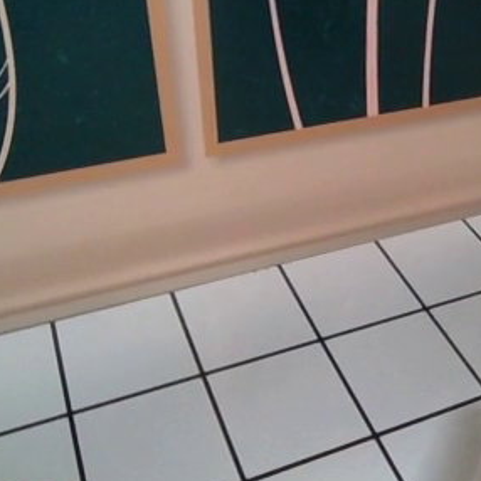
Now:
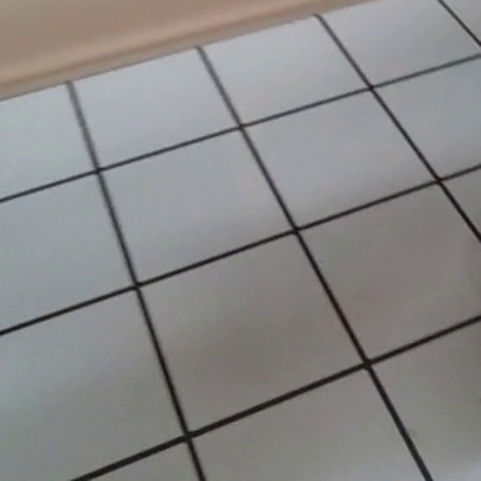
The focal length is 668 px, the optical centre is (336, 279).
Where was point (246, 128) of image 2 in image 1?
[207, 376]
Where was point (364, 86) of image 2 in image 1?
[314, 338]
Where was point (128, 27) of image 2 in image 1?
[110, 271]
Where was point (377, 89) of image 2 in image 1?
[326, 342]
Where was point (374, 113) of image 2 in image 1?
[321, 365]
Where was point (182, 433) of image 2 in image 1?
out of view
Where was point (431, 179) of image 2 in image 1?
[368, 433]
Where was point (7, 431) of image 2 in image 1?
out of view
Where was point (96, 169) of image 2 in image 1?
[68, 412]
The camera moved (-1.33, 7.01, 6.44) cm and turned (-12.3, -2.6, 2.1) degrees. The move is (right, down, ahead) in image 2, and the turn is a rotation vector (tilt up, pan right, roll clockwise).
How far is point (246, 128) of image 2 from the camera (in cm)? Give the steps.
Match in image 1: (207, 376)
Lens distortion: small
With the camera's turn undone = (207, 376) rotated by (12.3, 2.6, -2.1) degrees = (240, 236)
Disparity in y = 236 - 128 = 108 px
Pixels from centre = 236 - 279 = -43 px
Depth = (focal length * move down - pixels from centre * move ahead) / disparity = (668 * 7.01 - (-43) * 6.44) / 108 = (4682.68 - (-276.92)) / 108 = 4959.6 / 108 = 45.9 cm
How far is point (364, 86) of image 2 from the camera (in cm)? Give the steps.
Match in image 1: (314, 338)
Lens distortion: small
With the camera's turn undone = (314, 338) rotated by (12.3, 2.6, -2.1) degrees = (344, 194)
Disparity in y = 194 - 86 = 108 px
Pixels from centre = 194 - 279 = -85 px
Depth = (focal length * move down - pixels from centre * move ahead) / disparity = (668 * 7.01 - (-85) * 6.44) / 108 = (4682.68 - (-547.4)) / 108 = 5230.08 / 108 = 48.4 cm
